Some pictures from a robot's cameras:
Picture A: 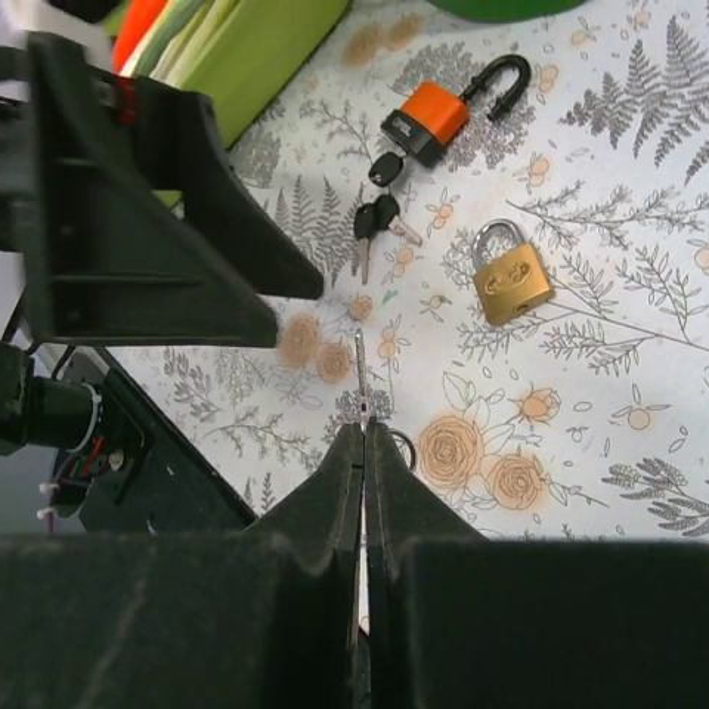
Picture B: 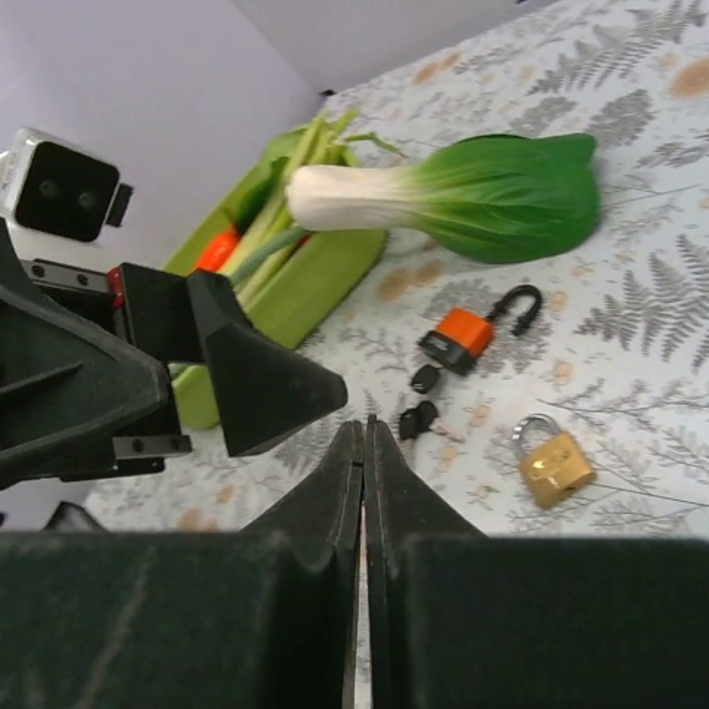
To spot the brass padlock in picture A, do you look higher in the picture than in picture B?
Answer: yes
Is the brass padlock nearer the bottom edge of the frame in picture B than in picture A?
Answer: yes
